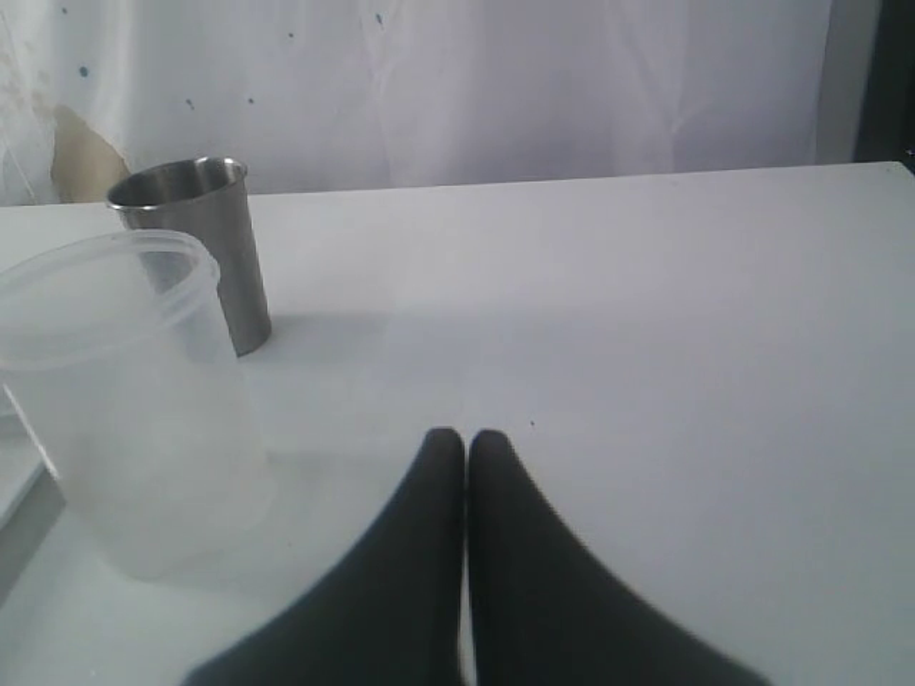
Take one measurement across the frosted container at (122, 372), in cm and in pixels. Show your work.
Real span ≈ 14.5 cm
Edges: (88, 241), (171, 566)
Apparent span = √((171 − 88)² + (566 − 241)²) = 335 px
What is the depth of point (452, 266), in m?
0.573
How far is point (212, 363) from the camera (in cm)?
28.0
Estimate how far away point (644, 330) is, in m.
0.454
